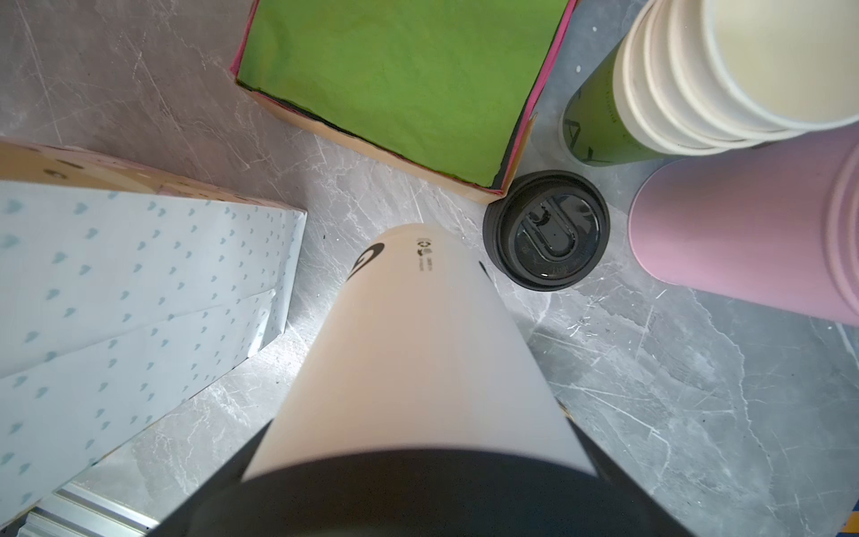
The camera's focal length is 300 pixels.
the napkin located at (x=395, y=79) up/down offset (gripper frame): 10.1 cm up.
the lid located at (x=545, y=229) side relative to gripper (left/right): Right.
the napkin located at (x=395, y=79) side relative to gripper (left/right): Left.
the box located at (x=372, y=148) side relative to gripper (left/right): Left.
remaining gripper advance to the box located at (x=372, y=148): 17.4 cm.
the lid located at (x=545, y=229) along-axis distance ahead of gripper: 14.8 cm.
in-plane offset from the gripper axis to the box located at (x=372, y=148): 3.8 cm left, 5.8 cm up.
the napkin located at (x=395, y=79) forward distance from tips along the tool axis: 19.5 cm.
